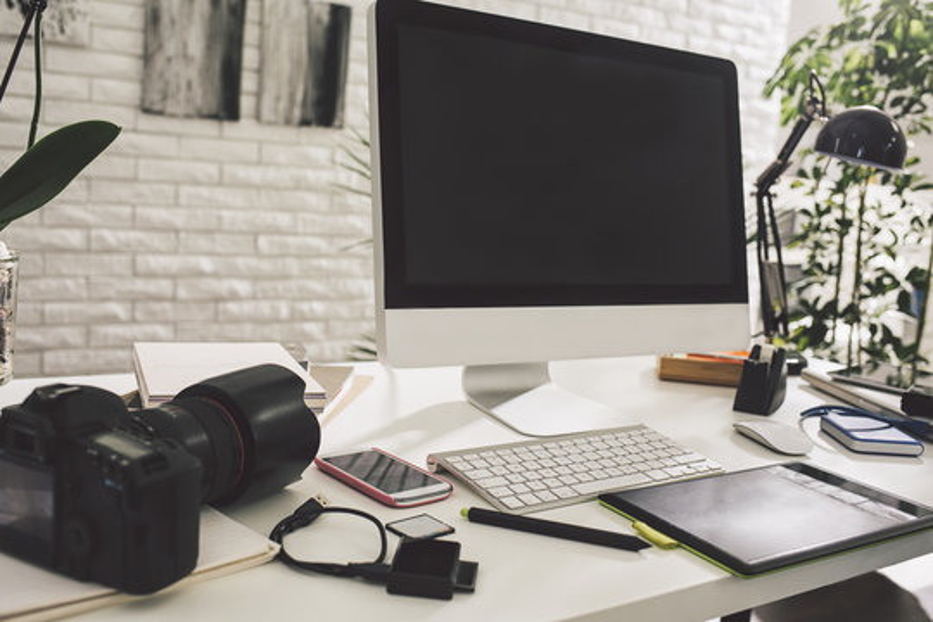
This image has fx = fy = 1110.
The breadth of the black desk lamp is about one hundred fifty-three millimetres.
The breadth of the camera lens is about one hundred two millimetres.
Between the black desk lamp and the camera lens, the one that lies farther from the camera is the black desk lamp.
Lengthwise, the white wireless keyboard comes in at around two hundred fifty-six millimetres.
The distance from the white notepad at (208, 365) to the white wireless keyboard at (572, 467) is three hundred eighty-one millimetres.
